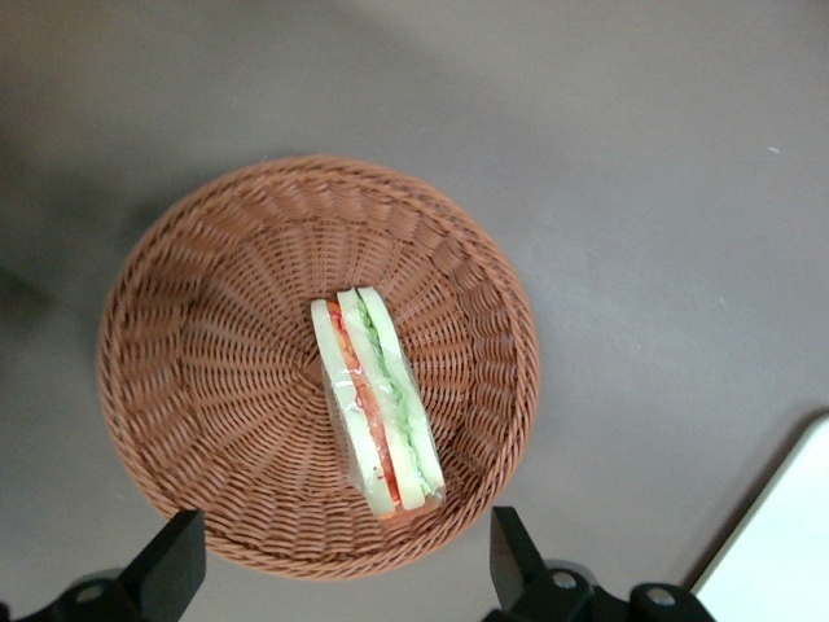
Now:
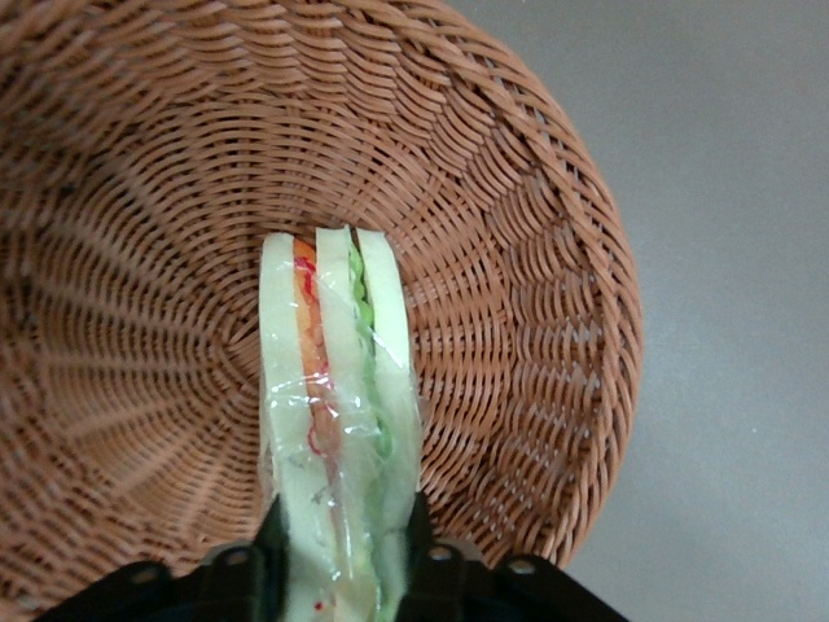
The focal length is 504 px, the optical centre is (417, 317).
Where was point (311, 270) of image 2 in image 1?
[339, 316]
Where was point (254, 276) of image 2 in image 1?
[309, 326]
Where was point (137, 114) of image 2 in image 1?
[223, 251]
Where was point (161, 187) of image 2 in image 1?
[245, 288]
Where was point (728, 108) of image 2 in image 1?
[562, 158]
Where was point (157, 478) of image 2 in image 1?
[276, 459]
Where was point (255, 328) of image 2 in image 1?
[316, 354]
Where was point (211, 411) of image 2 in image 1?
[300, 410]
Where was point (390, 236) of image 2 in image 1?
[380, 285]
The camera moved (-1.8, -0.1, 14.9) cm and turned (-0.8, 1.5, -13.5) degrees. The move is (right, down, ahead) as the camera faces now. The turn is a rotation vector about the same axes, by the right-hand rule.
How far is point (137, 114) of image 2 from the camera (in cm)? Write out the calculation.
Match in image 1: (223, 251)
Lens distortion: small
Corrected for the turn = (223, 251) rotated by (0.8, -1.5, 13.5) degrees = (229, 198)
Parallax in x = 229 − 137 = 92 px
Pixels from centre = 229 − 417 = -188 px
Depth = (focal length × move right − pixels from centre × move ahead) / parallax = (504 × (-1.8) − (-188) × 14.9) / 92 = (-907.2 − (-2801.2)) / 92 = 1894 / 92 = 20.6 cm
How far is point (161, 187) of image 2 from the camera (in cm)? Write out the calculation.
Match in image 1: (245, 288)
Lens distortion: small
Corrected for the turn = (245, 288) rotated by (0.8, -1.5, 13.5) degrees = (243, 239)
Parallax in x = 243 − 161 = 82 px
Pixels from centre = 243 − 417 = -174 px
Depth = (focal length × move right − pixels from centre × move ahead) / parallax = (504 × (-1.8) − (-174) × 14.9) / 82 = (-907.2 − (-2592.6)) / 82 = 1685.4 / 82 = 20.6 cm
